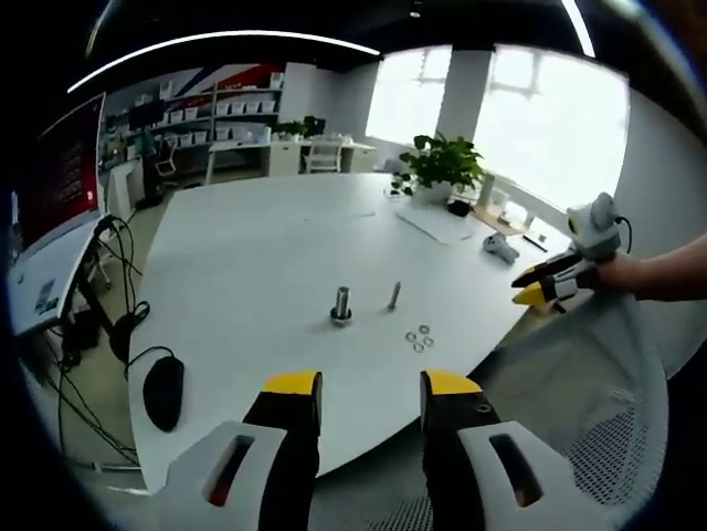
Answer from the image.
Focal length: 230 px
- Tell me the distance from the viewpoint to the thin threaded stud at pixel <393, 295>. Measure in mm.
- 417 millimetres
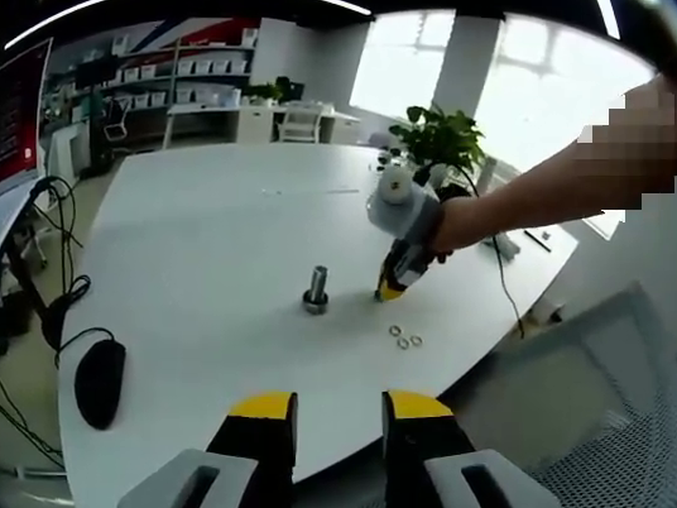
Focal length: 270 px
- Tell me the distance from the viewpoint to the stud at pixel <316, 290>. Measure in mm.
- 357 millimetres
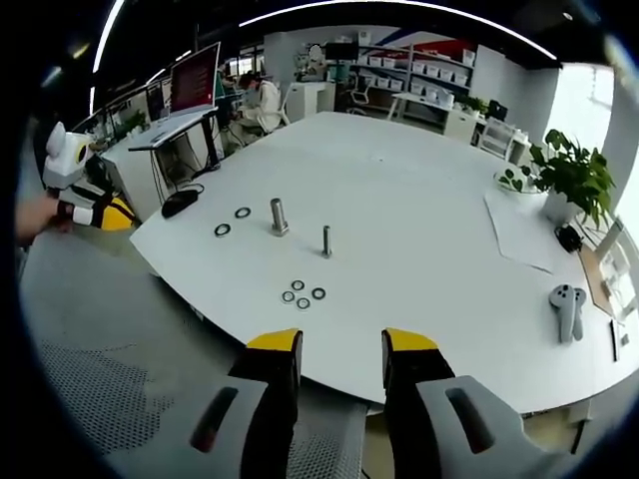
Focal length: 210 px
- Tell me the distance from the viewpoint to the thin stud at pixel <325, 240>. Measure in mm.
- 317 millimetres
